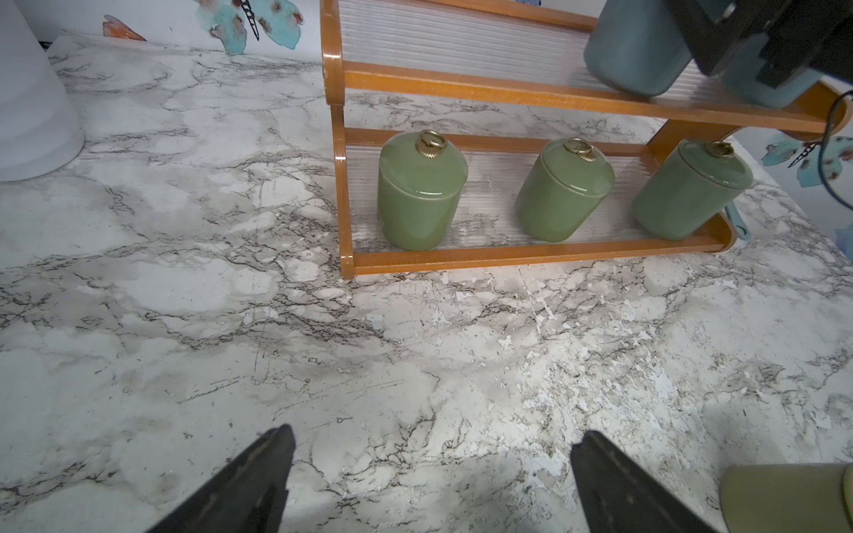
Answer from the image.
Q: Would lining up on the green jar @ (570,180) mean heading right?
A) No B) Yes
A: B
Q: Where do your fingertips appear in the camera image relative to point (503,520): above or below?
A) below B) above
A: B
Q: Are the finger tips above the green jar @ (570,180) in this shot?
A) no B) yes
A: A
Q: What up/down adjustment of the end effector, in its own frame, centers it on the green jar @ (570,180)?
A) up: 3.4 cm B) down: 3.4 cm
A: A
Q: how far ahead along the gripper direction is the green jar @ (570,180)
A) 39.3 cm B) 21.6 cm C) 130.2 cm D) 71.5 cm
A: B
